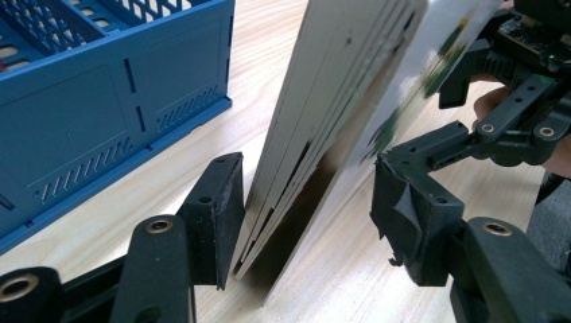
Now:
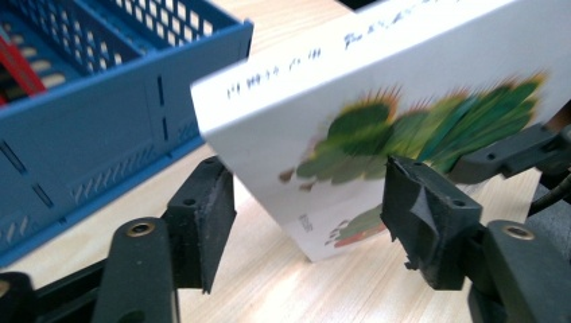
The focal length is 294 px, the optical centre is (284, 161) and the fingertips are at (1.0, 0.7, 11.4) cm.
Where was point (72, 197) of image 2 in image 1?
[36, 197]
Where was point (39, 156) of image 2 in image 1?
out of view
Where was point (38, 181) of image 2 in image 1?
out of view
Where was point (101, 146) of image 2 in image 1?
[65, 139]
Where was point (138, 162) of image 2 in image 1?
[112, 155]
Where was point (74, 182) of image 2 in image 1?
[38, 180]
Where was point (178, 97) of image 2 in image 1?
[151, 83]
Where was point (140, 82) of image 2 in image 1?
[104, 66]
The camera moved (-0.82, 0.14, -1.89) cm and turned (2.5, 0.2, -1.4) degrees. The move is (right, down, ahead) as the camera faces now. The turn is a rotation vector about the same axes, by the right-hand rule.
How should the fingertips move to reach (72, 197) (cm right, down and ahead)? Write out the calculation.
In image 1: (36, 197)
Lens distortion: small
Corrected for the turn = (36, 197) rotated by (-2.5, -0.2, 1.4) degrees = (32, 204)
Shift in x = 32 − 72 = -40 px
Pixels from centre = 32 − 284 = -252 px
Depth = (focal length × move right − pixels from centre × move ahead) / shift = (294 × (-0.82) − (-252) × (-1.89)) / (-40) = (-241.08 − 476.28) / (-40) = -717.36 / (-40) = 17.9 cm
Right of the camera ≈ -13.1 cm
Down from the camera ≈ 2.2 cm
Offset = (right, down, depth) − fingertips = (-13.1, 2.2, 17.9) − (1.0, 0.7, 11.4) = (-14.1, 1.5, 6.5) cm
Between the fingers? no
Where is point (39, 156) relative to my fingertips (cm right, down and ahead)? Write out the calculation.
In image 1: out of view, so can't triangulate
Depth ≈ 14.8 cm
Right of the camera ≈ -12.5 cm
Down from the camera ≈ -0.2 cm
Offset = (right, down, depth) − fingertips = (-12.5, -0.2, 14.8) − (1.0, 0.7, 11.4) = (-13.5, -0.9, 3.4) cm
Between the fingers? no
